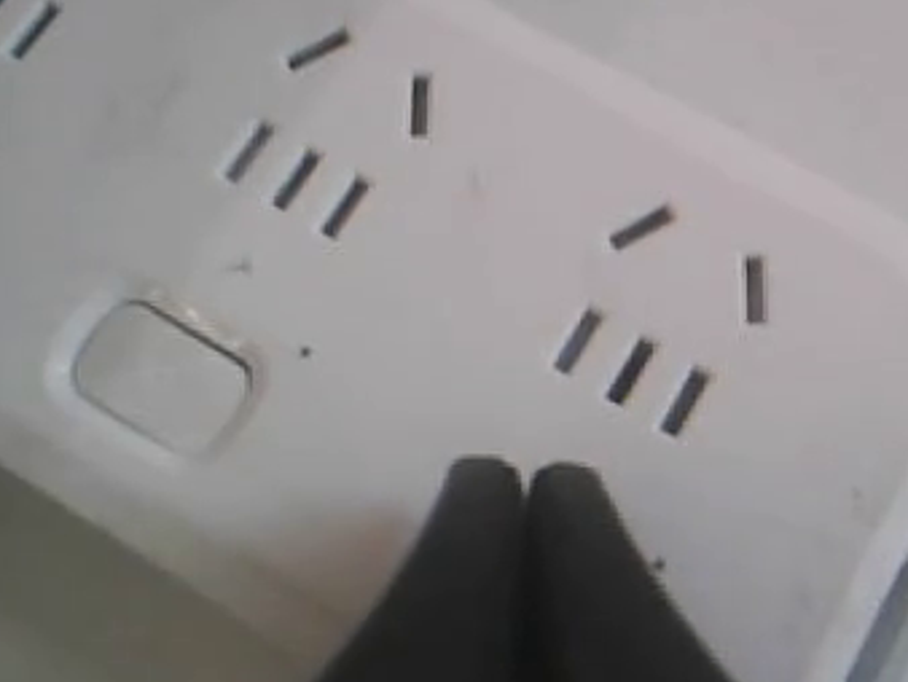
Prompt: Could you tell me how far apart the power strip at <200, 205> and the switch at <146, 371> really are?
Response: 17 mm

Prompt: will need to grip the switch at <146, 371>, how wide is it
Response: 10 mm

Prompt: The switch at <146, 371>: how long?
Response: 16 mm

